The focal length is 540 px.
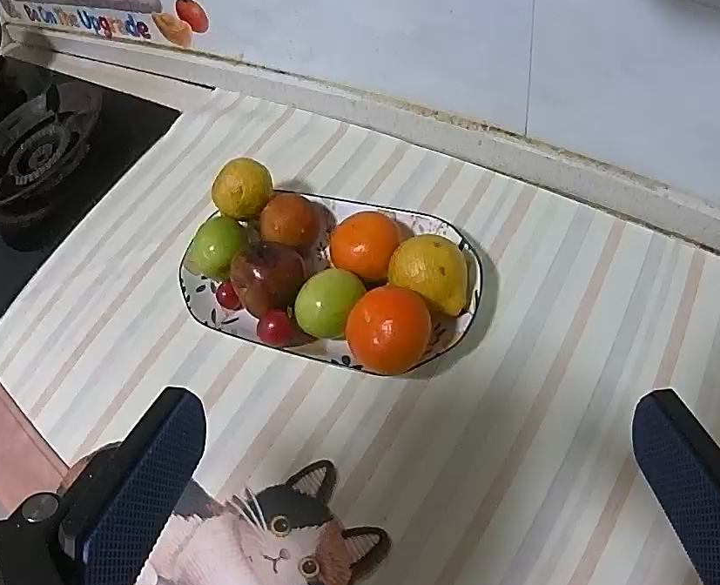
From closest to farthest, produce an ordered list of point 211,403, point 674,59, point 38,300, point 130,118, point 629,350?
1. point 674,59
2. point 629,350
3. point 211,403
4. point 38,300
5. point 130,118

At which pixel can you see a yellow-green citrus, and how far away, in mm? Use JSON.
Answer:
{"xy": [243, 186], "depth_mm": 475}

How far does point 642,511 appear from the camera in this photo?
339 millimetres

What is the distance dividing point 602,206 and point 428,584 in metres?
0.375

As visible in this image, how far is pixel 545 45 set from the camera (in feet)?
1.273

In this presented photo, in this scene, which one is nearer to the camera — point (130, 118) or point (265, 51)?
point (265, 51)

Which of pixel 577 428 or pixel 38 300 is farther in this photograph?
pixel 38 300

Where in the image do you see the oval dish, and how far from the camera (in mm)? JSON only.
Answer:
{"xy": [462, 317], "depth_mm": 422}

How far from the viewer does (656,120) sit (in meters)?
0.381

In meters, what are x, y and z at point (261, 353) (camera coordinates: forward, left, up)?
(0.467, 0.086, -0.054)

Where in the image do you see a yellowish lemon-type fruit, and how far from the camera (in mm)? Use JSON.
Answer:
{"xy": [432, 273], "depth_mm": 404}

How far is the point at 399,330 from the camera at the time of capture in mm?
376

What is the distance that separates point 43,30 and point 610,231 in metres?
1.112

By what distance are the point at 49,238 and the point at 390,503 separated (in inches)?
20.01

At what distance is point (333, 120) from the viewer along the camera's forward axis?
2.002ft

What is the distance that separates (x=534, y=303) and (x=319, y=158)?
285 mm

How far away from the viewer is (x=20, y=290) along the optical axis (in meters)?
0.560

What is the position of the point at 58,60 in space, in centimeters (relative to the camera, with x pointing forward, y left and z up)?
(86.9, 60.6, 43.2)

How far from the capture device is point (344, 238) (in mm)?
450

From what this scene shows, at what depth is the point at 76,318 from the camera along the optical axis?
52.2 cm
